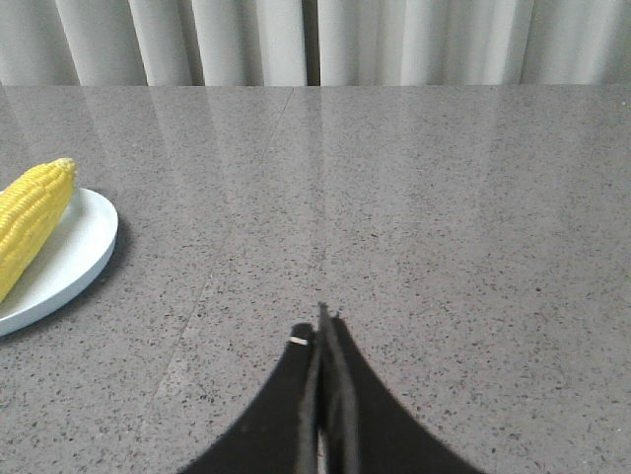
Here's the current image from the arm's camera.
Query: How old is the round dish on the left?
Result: The photo can't show how old the dish is.
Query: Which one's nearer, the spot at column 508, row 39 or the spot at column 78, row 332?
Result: the spot at column 78, row 332
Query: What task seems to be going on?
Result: Possibly picking up or placing corn, but it's unclear.
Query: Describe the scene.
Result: A speckled grey surface fills most of the view, with a pale plate holding a yellow ear of corn at the left edge. A dark, blurry gripper reaches in from the bottom, and a pale ridged backdrop runs along the top.
